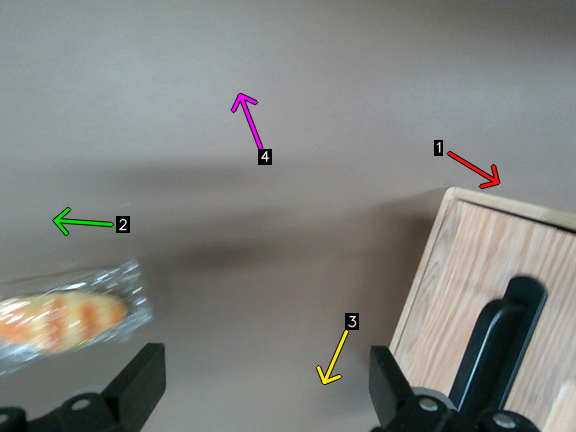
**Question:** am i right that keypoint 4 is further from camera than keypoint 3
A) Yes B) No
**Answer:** B

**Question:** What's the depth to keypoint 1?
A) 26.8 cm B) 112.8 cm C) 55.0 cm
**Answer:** C

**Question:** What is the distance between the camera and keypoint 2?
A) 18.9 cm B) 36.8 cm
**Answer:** B

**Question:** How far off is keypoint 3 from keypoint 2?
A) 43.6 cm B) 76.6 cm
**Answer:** A

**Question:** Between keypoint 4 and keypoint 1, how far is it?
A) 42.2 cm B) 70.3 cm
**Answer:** A

